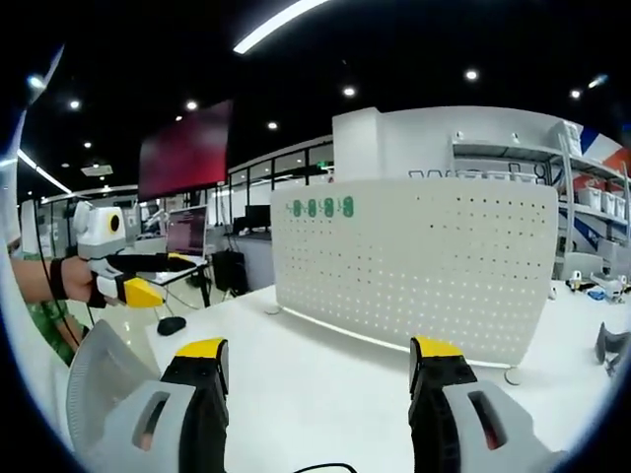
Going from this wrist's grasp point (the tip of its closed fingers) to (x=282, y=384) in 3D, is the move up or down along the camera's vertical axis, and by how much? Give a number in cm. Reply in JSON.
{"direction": "down", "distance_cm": 20.9}

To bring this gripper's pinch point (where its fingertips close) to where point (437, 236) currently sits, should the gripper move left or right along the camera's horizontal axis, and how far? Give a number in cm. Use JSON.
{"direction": "right", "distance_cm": 20.6}

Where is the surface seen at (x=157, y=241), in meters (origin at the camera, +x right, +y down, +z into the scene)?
(-3.131, -0.032, 3.148)

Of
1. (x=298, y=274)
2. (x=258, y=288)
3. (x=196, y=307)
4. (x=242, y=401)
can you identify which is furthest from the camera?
(x=258, y=288)

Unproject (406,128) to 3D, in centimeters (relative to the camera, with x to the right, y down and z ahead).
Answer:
(123.0, -161.7, 242.1)

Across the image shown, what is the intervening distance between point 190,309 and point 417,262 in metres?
2.535

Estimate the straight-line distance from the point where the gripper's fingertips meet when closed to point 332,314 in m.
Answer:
0.414

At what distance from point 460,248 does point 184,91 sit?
3.735 m

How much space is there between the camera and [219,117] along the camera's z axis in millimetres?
624

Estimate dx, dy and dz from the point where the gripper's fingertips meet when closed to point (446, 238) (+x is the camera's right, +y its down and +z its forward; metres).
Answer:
(0.220, -0.064, 0.202)

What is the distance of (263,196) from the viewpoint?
4.939 meters

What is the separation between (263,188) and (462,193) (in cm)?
507.1

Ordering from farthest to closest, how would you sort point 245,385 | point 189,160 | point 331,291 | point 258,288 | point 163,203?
point 163,203
point 258,288
point 189,160
point 331,291
point 245,385

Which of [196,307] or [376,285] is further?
[196,307]

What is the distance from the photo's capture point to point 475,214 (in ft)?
0.943

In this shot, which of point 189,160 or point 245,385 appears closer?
point 245,385

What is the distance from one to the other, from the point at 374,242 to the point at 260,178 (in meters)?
5.048

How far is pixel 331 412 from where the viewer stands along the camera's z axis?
254mm

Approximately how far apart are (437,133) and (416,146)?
0.366m

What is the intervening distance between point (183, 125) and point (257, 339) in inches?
34.72

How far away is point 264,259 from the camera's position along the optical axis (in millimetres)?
2475

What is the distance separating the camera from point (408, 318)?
39.3cm

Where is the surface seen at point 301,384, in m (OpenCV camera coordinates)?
(-0.033, 0.263, 0.322)

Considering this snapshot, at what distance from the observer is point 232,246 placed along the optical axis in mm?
2763

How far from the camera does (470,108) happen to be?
178.3cm

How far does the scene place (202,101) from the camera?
2.514 m

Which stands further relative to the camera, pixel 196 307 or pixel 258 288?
pixel 258 288
